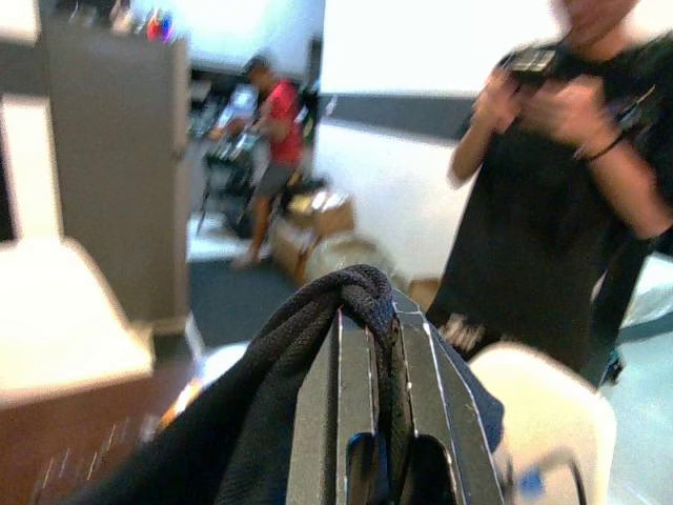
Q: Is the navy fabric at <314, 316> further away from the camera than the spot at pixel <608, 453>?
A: no
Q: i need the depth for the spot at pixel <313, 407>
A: 7.4 cm
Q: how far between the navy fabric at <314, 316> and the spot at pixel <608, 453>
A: 69.2 cm
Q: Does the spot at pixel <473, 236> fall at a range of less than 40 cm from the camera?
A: no
